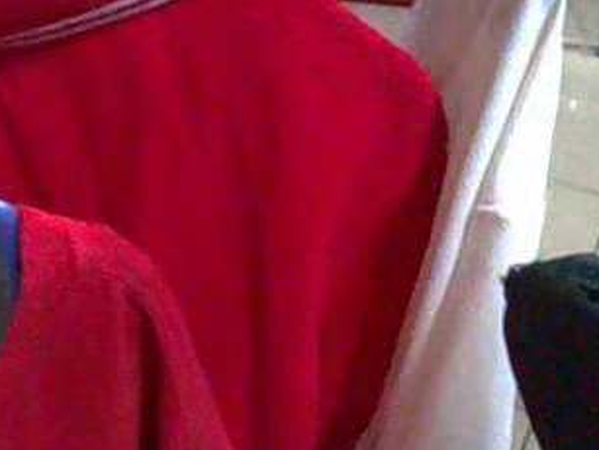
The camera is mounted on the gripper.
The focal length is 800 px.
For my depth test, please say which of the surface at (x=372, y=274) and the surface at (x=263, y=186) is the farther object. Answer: the surface at (x=372, y=274)
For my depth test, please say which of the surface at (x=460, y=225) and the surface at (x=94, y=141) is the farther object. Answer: the surface at (x=460, y=225)
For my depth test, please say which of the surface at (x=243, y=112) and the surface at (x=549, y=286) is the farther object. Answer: the surface at (x=243, y=112)
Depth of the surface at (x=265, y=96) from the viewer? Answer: 24.3 cm
